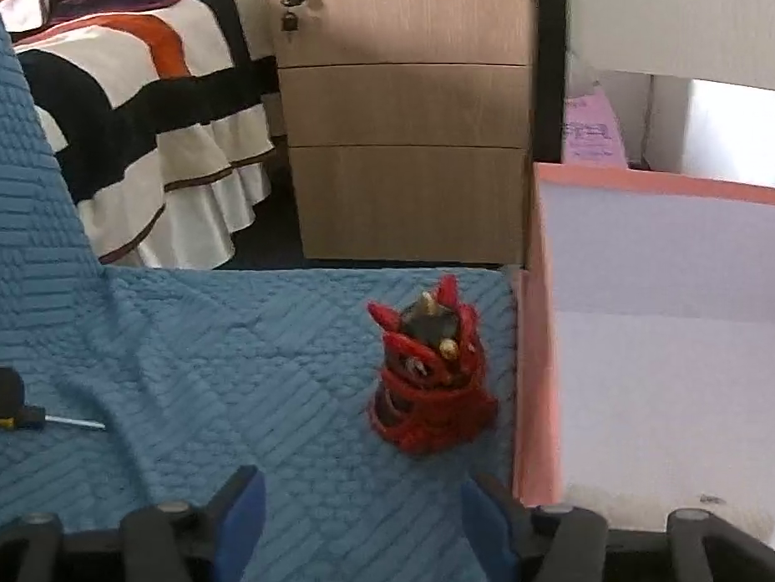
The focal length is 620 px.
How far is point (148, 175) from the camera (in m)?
0.693
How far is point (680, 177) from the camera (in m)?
0.372
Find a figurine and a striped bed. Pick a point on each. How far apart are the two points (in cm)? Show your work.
Figurine: pixel (427, 380), depth ≈ 31.7 cm
Striped bed: pixel (135, 65), depth ≈ 66.7 cm
Difference across the image ≈ 47.3 cm
Depth difference = 66.7 − 31.7 = 35.0 cm
Straight-line distance = √(difference across the image² + depth difference²) = √(47.3² + 35.0²) = 58.8 cm
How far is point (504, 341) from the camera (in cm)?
41.2
